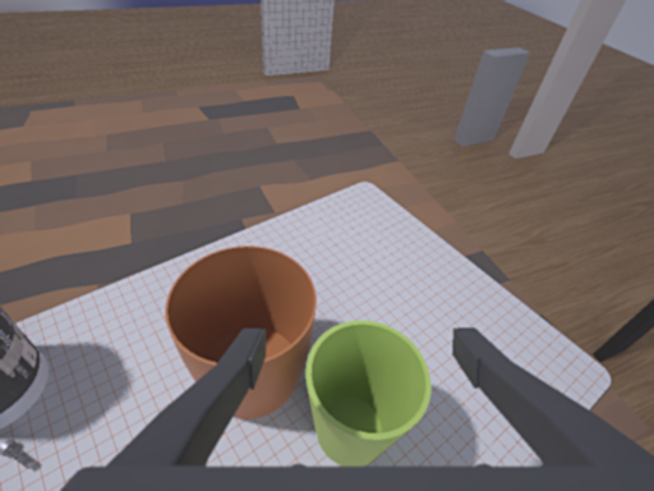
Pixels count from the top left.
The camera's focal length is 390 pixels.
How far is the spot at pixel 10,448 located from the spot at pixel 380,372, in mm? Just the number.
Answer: 246
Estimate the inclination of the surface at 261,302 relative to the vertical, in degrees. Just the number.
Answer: 6
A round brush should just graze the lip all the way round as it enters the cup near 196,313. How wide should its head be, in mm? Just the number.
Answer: 88
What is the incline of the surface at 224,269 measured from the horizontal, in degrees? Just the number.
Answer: 88
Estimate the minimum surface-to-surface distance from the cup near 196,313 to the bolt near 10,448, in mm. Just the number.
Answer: 108
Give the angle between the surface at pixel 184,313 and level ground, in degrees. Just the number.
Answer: 87
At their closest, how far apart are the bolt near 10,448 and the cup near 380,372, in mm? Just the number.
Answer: 180
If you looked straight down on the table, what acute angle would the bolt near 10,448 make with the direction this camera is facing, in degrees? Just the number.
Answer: 67
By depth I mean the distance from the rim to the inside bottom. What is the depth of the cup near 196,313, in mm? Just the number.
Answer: 90
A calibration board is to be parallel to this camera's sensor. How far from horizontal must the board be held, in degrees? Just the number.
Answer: 45
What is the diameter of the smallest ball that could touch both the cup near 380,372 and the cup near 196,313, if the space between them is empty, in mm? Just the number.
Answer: 6
